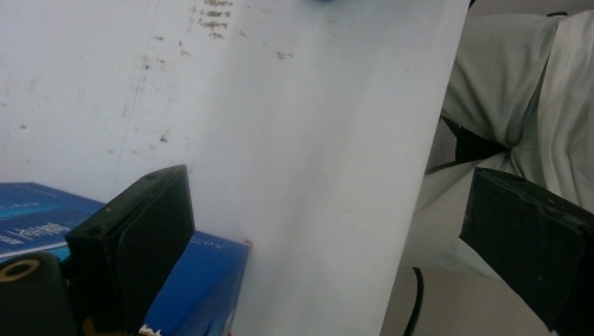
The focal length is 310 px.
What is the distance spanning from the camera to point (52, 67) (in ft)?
1.026

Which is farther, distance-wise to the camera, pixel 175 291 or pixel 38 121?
pixel 38 121

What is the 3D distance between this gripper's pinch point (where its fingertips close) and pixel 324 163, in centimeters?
18.3

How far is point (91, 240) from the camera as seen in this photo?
59mm

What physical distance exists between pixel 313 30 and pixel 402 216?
200 millimetres

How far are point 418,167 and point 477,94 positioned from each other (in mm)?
232

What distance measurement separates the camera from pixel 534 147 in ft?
1.351

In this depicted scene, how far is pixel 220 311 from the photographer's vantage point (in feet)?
0.773

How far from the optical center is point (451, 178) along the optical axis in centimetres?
45.0

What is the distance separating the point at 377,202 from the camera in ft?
0.957

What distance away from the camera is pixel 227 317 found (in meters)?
0.269

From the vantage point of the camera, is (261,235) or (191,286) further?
(261,235)

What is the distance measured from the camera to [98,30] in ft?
1.015

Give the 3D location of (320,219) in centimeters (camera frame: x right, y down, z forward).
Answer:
(2.2, 4.9, 29.5)

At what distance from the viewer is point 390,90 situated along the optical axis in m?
0.291

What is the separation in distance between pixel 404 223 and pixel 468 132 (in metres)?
0.319

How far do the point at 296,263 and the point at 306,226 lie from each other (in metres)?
0.038

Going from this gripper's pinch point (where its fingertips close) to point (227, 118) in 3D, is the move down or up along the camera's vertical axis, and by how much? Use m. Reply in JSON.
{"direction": "up", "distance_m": 0.057}

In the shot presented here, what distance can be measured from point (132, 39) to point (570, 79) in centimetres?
50.3

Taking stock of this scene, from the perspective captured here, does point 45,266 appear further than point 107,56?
No

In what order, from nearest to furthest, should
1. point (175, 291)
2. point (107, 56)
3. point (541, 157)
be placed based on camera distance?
1. point (175, 291)
2. point (107, 56)
3. point (541, 157)

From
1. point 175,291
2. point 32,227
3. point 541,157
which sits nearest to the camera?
point 175,291

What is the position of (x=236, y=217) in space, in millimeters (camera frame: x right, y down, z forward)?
(-60, 49, 300)

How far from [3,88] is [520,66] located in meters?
0.611

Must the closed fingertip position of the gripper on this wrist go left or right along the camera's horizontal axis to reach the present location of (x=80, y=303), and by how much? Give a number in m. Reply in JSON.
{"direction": "left", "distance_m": 0.054}

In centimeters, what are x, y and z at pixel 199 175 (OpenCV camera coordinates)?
(-9.7, 0.7, 30.3)

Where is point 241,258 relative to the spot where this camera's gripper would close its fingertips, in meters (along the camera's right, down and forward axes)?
(-0.059, 0.073, 0.159)
